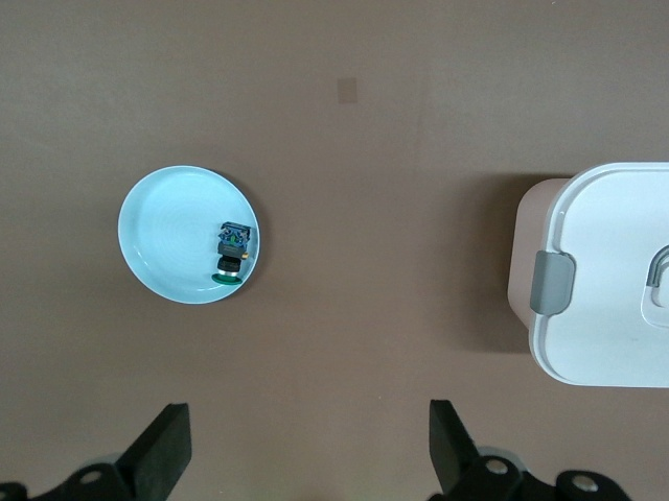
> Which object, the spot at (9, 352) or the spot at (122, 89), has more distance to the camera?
spot at (9, 352)
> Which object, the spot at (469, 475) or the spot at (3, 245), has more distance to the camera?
spot at (3, 245)
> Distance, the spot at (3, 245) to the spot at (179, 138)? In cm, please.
29.1
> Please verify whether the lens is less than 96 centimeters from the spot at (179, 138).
yes
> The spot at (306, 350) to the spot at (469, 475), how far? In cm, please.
50.1
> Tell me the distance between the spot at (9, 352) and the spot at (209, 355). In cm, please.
29.3
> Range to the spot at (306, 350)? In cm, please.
58.8
